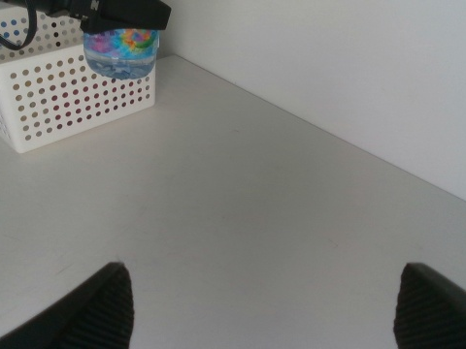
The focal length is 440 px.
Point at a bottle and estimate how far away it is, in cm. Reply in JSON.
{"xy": [120, 48], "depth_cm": 36.9}
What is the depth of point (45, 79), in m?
0.561
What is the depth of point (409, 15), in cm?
55.3
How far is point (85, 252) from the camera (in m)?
0.484
